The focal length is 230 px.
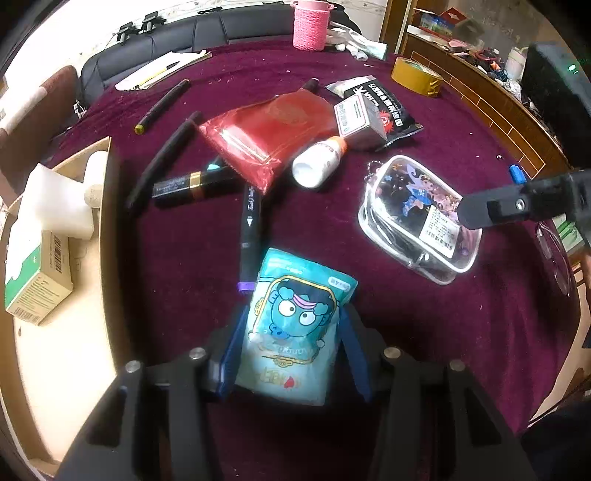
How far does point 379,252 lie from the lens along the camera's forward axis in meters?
0.158

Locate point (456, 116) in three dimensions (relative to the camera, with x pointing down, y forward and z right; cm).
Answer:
(-25.9, 30.3, 31.6)

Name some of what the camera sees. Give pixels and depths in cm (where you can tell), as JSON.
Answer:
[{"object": "teal cartoon packet", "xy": [295, 325], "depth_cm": 10.1}, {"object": "green-and-white carton", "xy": [33, 274]}, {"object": "maroon tablecloth", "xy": [461, 332], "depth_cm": 13.2}, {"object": "white bottle", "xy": [318, 163], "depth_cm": 15.8}]

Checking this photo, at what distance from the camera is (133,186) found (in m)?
0.177

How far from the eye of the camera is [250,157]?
0.149 metres

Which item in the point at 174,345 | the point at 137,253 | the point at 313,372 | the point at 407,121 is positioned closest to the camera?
the point at 313,372

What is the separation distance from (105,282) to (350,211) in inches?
7.12

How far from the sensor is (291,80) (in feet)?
0.939

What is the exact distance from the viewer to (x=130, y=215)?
0.160 m

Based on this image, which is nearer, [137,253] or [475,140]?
[137,253]

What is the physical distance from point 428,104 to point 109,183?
48.7cm

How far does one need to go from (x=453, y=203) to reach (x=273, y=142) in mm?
147

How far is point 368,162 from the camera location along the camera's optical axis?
20.1 centimetres

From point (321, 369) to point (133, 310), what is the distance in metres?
0.132

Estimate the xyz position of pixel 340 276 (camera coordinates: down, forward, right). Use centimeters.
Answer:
(1.4, 11.6, 2.4)

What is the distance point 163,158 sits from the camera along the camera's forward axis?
179mm

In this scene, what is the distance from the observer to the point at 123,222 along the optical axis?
6.23 inches

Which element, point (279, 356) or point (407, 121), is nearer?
point (279, 356)
